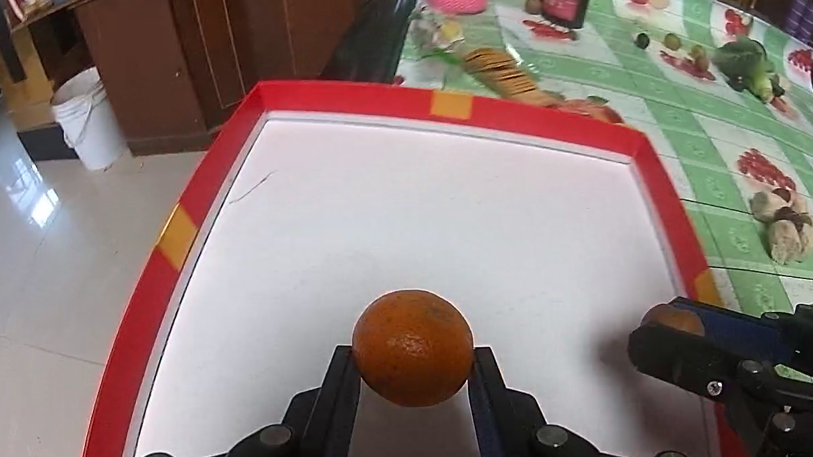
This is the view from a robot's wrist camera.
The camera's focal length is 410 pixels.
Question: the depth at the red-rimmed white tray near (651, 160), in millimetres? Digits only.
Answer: 232

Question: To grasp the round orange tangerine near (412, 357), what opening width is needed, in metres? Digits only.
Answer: 0.033

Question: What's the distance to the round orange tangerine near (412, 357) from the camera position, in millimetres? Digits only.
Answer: 101

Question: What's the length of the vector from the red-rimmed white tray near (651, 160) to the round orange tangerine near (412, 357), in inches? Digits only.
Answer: 8.7

